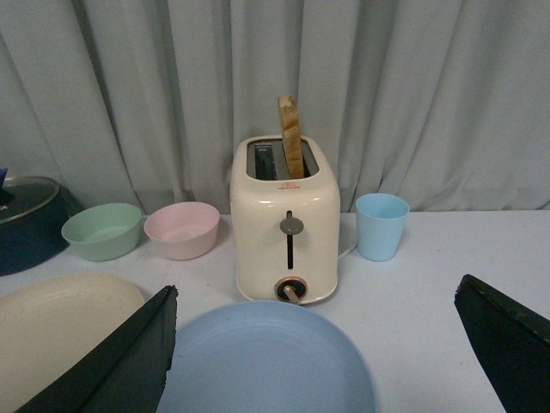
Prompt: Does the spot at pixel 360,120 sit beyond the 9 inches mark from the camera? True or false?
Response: True.

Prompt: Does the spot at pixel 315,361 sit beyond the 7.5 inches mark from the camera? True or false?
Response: True.

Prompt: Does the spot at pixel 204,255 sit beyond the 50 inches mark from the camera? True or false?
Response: False.

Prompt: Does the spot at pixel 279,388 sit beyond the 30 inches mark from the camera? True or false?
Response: False.

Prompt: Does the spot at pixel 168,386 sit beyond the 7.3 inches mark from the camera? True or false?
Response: True.

